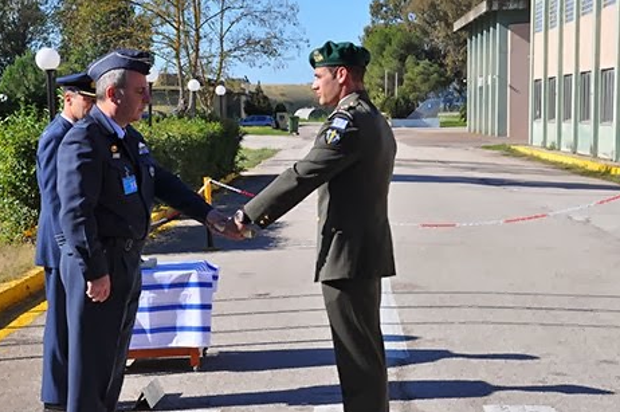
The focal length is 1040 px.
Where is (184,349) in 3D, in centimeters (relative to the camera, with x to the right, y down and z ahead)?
(-85, 97, 705)

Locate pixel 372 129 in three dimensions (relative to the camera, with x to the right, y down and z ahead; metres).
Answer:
(0.29, -0.36, 4.86)

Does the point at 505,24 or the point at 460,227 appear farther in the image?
the point at 505,24

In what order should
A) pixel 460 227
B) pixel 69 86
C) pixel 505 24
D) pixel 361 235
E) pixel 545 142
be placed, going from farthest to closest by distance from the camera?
pixel 505 24 > pixel 545 142 > pixel 460 227 > pixel 69 86 > pixel 361 235

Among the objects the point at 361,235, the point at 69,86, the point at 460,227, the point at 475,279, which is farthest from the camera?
the point at 460,227

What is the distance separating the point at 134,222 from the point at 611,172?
24.8 m

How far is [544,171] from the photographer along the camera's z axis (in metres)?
29.8

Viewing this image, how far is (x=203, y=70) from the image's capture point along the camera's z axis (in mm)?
31715

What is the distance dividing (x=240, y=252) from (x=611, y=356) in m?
6.47

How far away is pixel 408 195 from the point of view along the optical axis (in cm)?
2129

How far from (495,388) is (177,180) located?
2518 millimetres

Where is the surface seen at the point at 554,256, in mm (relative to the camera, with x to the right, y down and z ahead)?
(2932, 610, 12384)

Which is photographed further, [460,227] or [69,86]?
[460,227]

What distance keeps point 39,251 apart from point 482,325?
3.95 metres

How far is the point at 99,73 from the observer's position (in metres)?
4.99

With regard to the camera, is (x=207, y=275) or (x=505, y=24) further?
(x=505, y=24)

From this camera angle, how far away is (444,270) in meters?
11.4

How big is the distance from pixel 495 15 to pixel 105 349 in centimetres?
5013

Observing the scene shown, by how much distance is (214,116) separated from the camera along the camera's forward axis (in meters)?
27.7

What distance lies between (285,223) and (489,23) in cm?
4115

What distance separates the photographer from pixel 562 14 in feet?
128

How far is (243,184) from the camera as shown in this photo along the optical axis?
24.4 metres

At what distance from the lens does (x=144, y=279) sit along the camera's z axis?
702 centimetres
